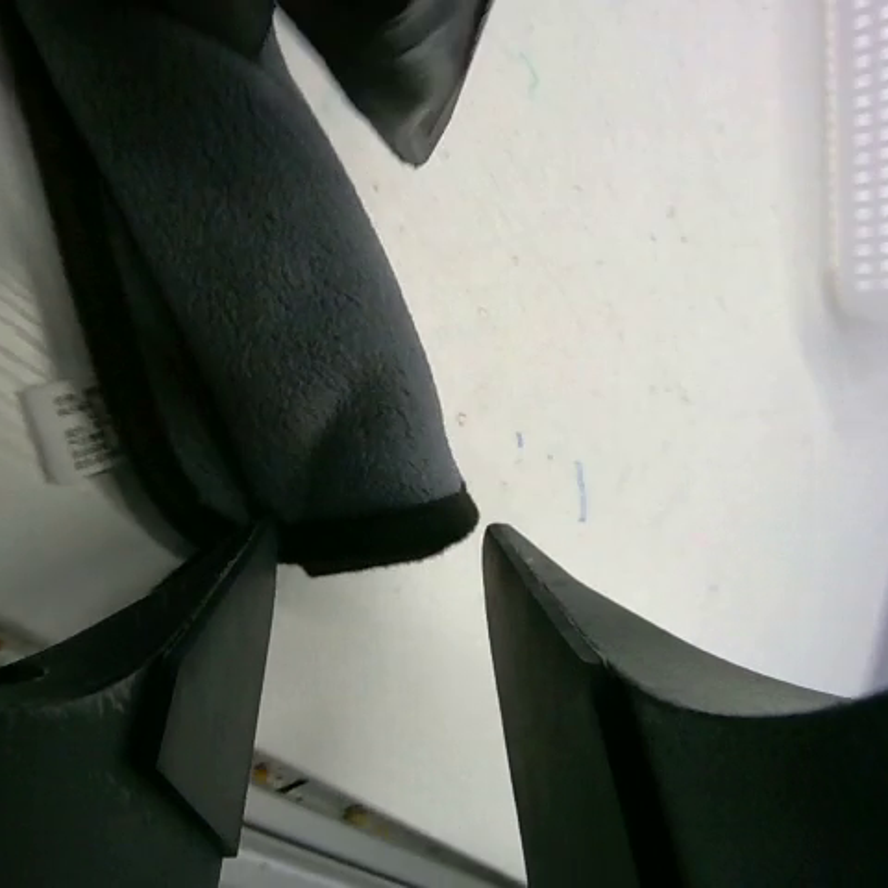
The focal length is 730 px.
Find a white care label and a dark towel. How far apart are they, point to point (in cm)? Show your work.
White care label: at (76, 439), depth ≈ 15.5 cm
Dark towel: at (261, 365), depth ≈ 14.2 cm
Offset across the image ≈ 4.4 cm
Depth offset = 15.5 - 14.2 = 1.3 cm
Total distance = √(offset across the image² + depth offset²) = √(4.4² + 1.3²) = 4.6 cm
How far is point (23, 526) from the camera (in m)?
0.149
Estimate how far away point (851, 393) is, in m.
0.497
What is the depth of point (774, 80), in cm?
37.9
